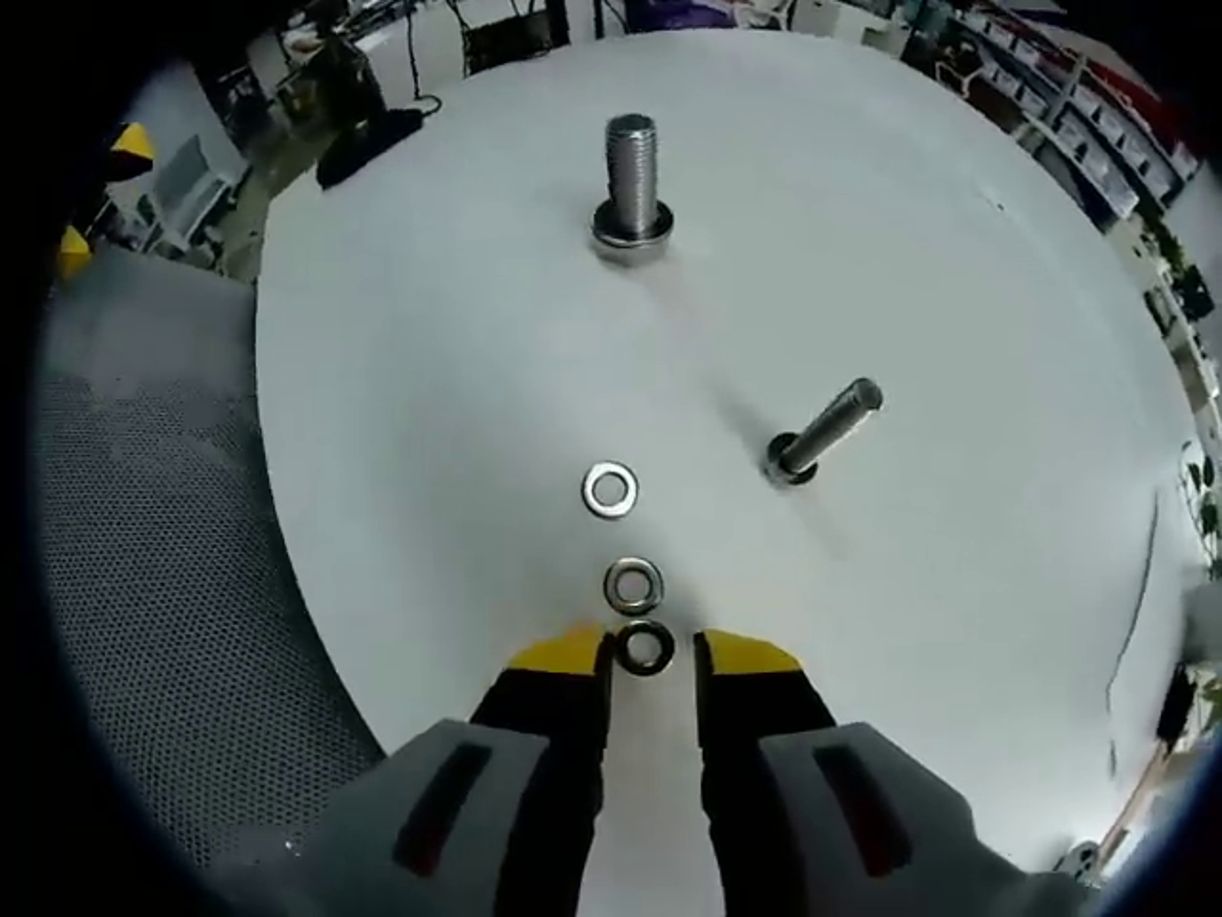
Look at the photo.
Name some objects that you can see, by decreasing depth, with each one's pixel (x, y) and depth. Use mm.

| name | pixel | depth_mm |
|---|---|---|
| metal bolt | [632, 226] | 148 |
| metal bolt | [791, 459] | 126 |

